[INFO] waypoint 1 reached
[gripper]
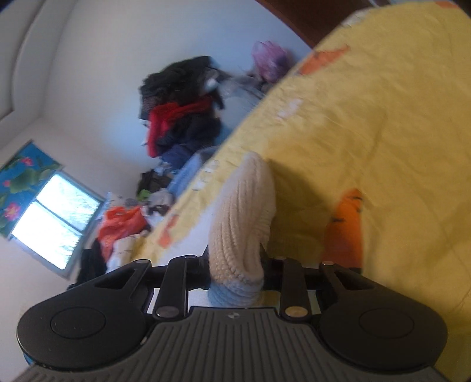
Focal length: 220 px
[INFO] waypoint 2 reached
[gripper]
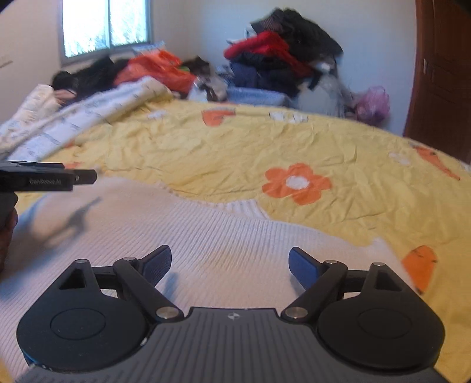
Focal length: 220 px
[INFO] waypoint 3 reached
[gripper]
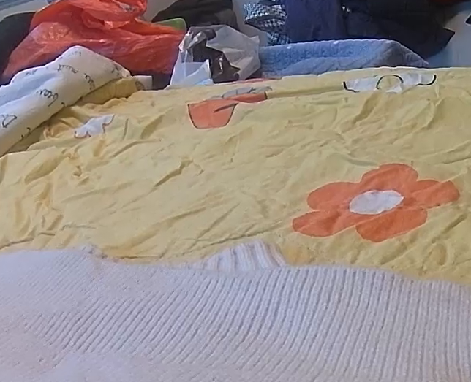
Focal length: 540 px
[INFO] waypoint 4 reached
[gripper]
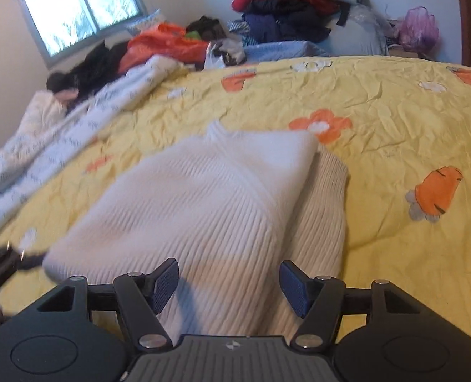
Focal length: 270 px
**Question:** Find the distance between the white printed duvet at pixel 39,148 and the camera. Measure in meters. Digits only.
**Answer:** 0.59

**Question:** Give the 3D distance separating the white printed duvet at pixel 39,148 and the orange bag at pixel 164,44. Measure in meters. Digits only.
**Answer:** 0.65

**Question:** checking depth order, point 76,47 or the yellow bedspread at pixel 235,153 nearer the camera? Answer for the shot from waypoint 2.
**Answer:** yellow bedspread at pixel 235,153

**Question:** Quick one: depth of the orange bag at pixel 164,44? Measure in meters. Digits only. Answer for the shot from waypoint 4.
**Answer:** 0.94

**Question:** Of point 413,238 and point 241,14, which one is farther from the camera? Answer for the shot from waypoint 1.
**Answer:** point 241,14

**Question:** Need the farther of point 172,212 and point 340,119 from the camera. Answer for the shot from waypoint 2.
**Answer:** point 340,119

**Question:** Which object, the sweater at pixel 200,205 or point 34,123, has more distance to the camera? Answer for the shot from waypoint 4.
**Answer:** point 34,123

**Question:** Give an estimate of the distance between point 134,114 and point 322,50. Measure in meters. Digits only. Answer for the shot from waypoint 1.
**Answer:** 2.32

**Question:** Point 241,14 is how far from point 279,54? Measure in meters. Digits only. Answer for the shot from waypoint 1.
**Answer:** 0.57

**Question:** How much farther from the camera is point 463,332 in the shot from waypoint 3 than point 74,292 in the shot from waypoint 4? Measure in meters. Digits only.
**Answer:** 0.10

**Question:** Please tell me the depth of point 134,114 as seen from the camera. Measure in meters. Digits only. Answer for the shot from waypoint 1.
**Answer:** 2.20

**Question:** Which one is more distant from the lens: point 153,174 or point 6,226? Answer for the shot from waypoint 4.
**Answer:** point 6,226

